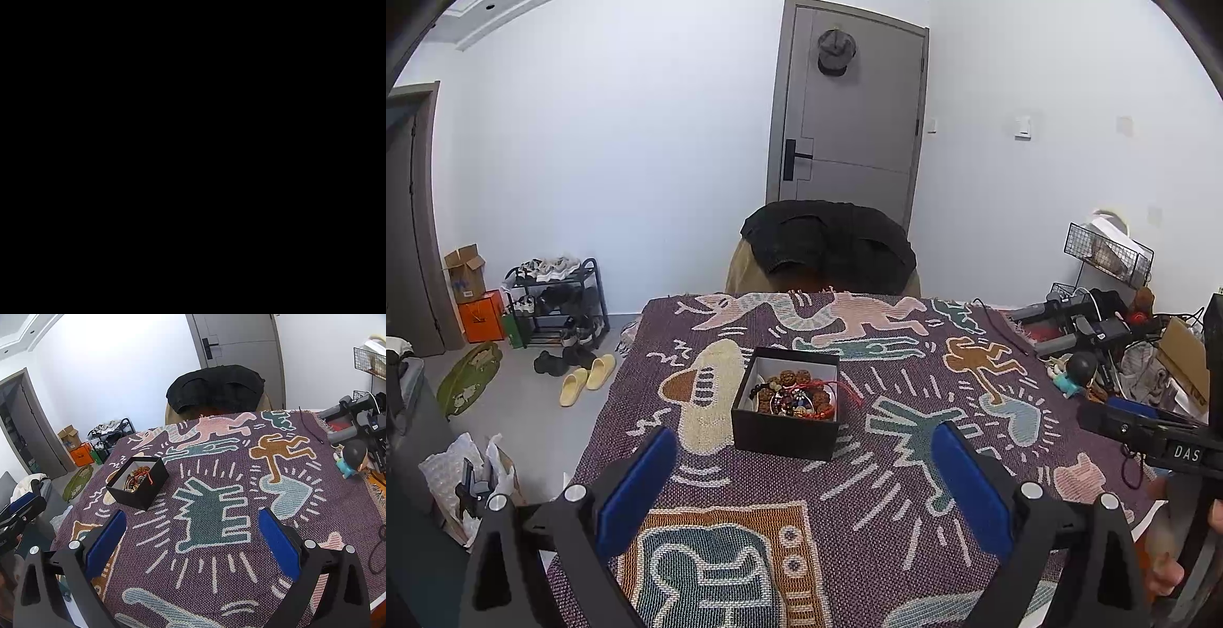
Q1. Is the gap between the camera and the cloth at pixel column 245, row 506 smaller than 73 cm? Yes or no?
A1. Yes.

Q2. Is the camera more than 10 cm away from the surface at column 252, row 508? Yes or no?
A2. Yes.

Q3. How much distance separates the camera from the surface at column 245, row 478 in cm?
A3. Estimated at 35.5 cm.

